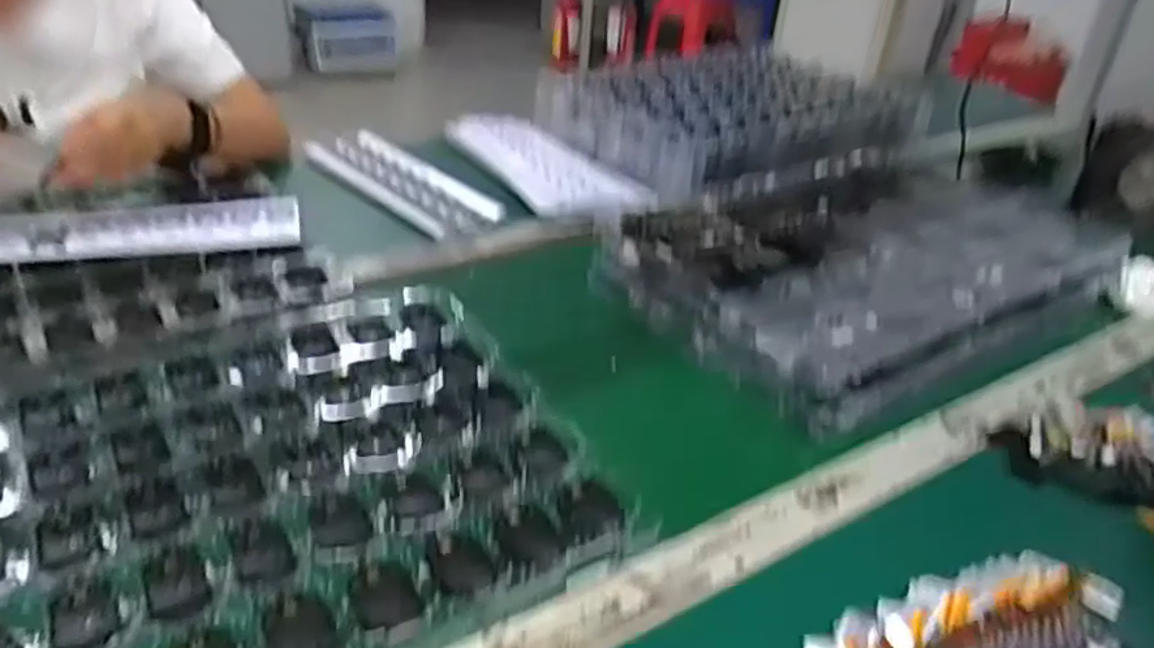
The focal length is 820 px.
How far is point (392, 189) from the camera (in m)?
0.953
